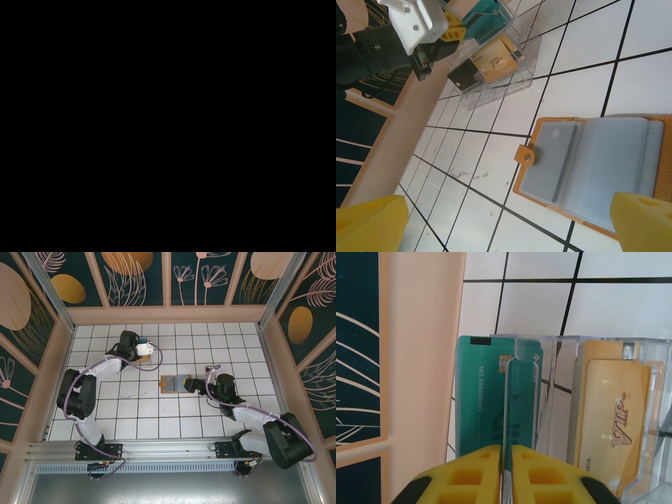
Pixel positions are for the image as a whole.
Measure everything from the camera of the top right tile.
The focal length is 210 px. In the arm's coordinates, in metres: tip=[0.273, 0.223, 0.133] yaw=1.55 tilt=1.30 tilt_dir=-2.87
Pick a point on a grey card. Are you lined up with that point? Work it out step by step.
Grey card: at (551, 157)
Where the gripper would land if lowered straight down: (624, 244)
Offset right in the picture ≈ -0.041 m
Offset up in the picture ≈ 0.091 m
Picture right, in the arm's axes = (cos(yaw), sin(yaw)) = (cos(1.55), sin(1.55)) = (0.021, 1.000)
Picture up, in the arm's axes = (-sin(yaw), cos(yaw)) = (-1.000, 0.021)
Move = offset right × picture right + offset up × picture up = -0.041 × (0.021, 1.000) + 0.091 × (-1.000, 0.021) = (-0.092, -0.039) m
New position = tip + move = (0.273, 0.223) + (-0.092, -0.039) = (0.181, 0.184) m
Distance to move = √((-0.092)² + (-0.039)²) = 0.100 m
Lined up (within 0.02 m)? 0.100 ≥ 0.02, so no
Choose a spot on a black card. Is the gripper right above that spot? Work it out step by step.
Black card: at (463, 75)
Where the gripper would land if lowered straight down: (624, 244)
Offset right in the picture ≈ -0.171 m
Offset up in the picture ≈ 0.323 m
Picture right, in the arm's axes = (cos(yaw), sin(yaw)) = (cos(1.55), sin(1.55)) = (0.021, 1.000)
Picture up, in the arm's axes = (-sin(yaw), cos(yaw)) = (-1.000, 0.021)
Move = offset right × picture right + offset up × picture up = -0.171 × (0.021, 1.000) + 0.323 × (-1.000, 0.021) = (-0.327, -0.164) m
New position = tip + move = (0.273, 0.223) + (-0.327, -0.164) = (-0.054, 0.059) m
Distance to move = √((-0.327)² + (-0.164)²) = 0.366 m
Lined up (within 0.02 m)? 0.366 ≥ 0.02, so no
